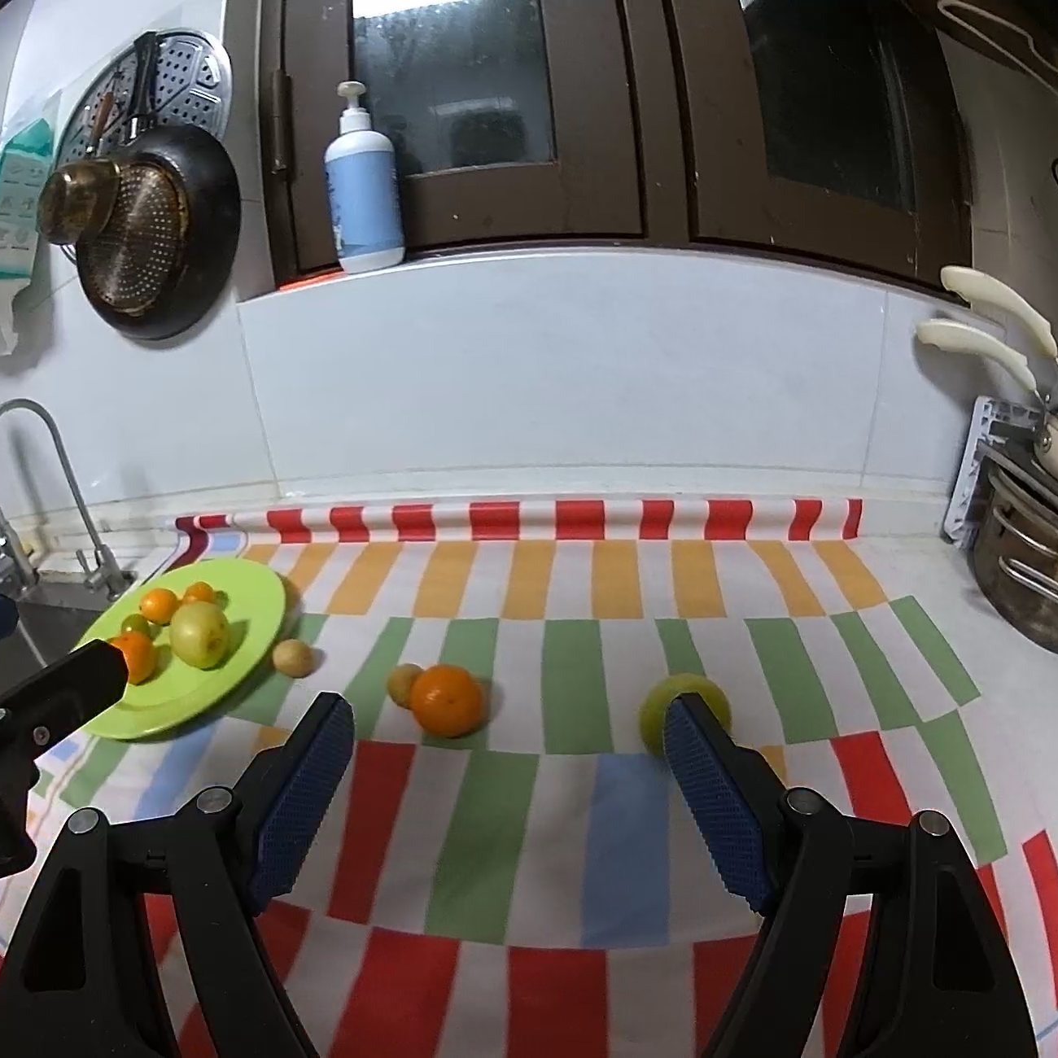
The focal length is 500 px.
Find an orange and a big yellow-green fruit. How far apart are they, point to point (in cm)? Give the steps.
Orange: at (449, 706), depth ~ 26.1 cm
Big yellow-green fruit: at (653, 710), depth ~ 23.7 cm
Difference across the image ~ 10.4 cm
Depth difference = 26.1 - 23.7 = 2.4 cm
Distance = sqrt(difference across the image**2 + depth difference**2) = sqrt(10.4**2 + 2.4**2) = 10.7 cm
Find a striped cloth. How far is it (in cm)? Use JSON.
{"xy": [517, 887], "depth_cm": 19.5}
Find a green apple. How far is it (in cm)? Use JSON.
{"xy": [200, 630], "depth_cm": 30.6}
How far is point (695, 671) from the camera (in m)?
0.303
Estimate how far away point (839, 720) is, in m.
0.248
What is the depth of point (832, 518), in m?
0.405
